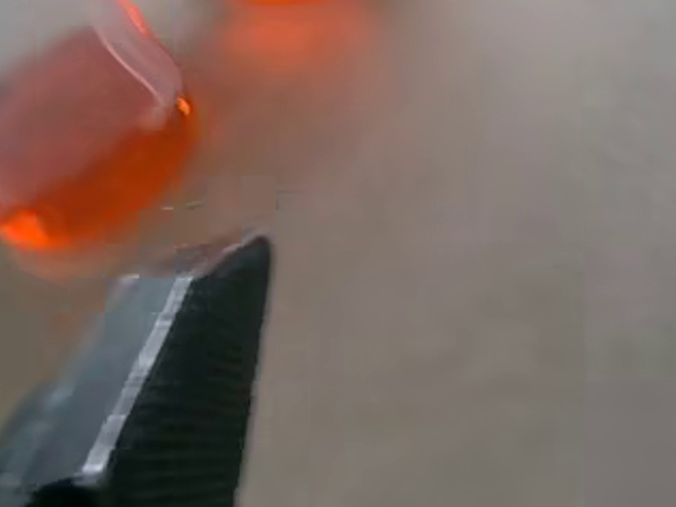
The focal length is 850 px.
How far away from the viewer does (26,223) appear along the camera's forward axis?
21.5cm

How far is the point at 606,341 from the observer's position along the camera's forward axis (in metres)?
0.141

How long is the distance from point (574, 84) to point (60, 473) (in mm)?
149

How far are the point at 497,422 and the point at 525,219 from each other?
0.044m

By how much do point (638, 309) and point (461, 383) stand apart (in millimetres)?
33

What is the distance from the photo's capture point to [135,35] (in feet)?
0.687

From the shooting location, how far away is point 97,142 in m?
0.208

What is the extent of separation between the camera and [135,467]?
0.220 ft

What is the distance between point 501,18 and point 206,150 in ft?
0.268

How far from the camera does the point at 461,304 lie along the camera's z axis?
0.517 feet

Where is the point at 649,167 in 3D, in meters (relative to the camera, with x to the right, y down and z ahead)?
(0.061, -0.017, 0.161)

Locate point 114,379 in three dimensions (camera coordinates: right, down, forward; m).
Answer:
(-0.017, 0.010, 0.069)

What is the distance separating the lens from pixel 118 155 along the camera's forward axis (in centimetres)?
21.1

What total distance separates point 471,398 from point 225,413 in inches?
2.66

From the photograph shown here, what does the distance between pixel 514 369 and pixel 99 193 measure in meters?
0.116

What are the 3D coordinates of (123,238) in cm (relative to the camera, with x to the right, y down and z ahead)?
(-5.1, -0.4, 21.3)

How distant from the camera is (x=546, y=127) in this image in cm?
17.8

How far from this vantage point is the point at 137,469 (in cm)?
6.7
